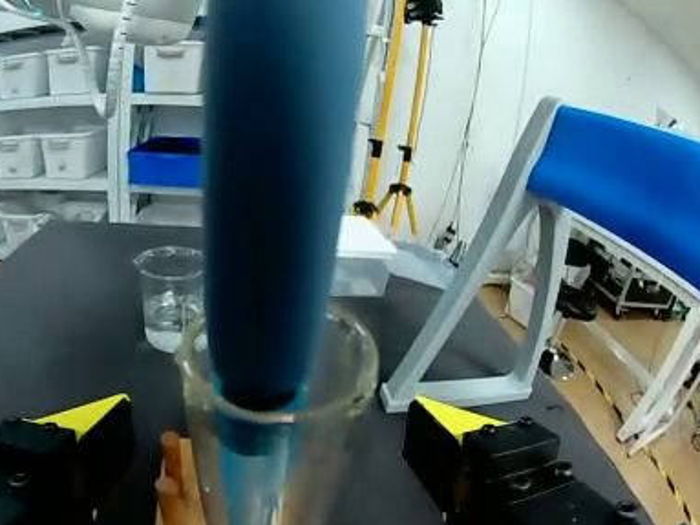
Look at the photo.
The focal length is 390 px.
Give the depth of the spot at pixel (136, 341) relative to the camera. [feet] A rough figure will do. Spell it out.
One foot
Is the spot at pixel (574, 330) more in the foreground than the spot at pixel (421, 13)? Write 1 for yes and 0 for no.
0
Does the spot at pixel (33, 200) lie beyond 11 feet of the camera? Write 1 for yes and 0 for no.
0
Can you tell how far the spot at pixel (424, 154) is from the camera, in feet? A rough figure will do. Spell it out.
Eight feet
